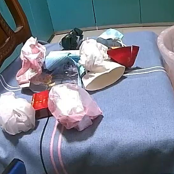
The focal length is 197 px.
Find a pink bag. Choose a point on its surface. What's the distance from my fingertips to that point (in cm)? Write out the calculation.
Where the fingertips would meet: at (111, 157), depth ≈ 12.9 cm
Pink bag: at (72, 105), depth ≈ 29.3 cm
Forward = object depth - fingertip depth = 29.3 - 12.9 = 16.4 cm
Right of the fingertips ≈ -5.7 cm
Down from the fingertips ≈ -3.3 cm
Distance = sqrt(forward^2 + right^2 + down^2) = sqrt(16.4^2 + (-5.7)^2 + (-3.3)^2) = 17.7 cm
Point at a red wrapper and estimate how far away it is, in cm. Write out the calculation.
Pixel: (123, 54)
Edge pixels: (122, 46), (125, 68)
Apparent span = sqrt((125 - 122)^2 + (68 - 46)^2) = 22 px
True span ≈ 4.8 cm
Distance = focal length * true span / apparent span = 197 * 4.8 / 22 = 43.0 cm
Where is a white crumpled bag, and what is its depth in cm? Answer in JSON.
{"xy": [15, 113], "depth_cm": 32.0}
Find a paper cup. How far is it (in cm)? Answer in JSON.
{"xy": [104, 78], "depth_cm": 39.6}
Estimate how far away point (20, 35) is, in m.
0.538
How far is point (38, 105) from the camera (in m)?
0.363
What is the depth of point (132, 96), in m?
0.373
